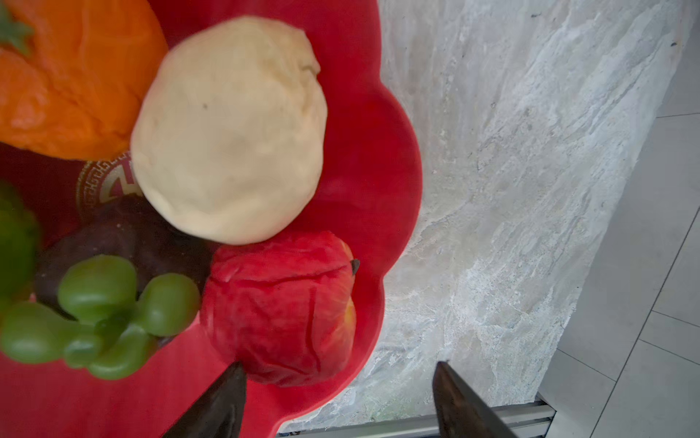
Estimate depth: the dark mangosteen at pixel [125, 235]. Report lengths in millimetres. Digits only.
89
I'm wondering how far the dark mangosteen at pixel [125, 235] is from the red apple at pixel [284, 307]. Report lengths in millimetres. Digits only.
65
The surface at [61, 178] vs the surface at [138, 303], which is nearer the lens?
surface at [138, 303]
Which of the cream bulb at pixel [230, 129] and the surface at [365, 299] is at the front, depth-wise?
cream bulb at pixel [230, 129]
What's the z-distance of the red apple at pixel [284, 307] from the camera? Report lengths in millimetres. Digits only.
79
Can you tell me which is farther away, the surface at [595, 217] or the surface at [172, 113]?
surface at [595, 217]
